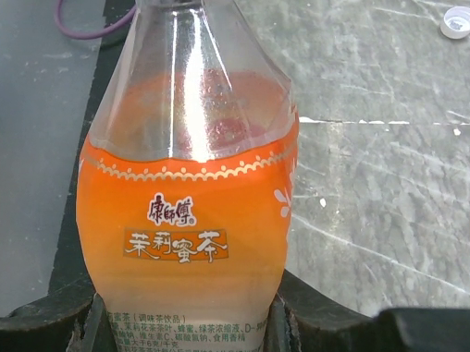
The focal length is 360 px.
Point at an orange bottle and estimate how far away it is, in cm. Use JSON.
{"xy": [187, 161], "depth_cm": 7.9}
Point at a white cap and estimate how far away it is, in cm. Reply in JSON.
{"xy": [460, 19], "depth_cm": 36.7}
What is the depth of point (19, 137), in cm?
40.4
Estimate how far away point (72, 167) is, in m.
0.381
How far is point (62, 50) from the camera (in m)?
0.434
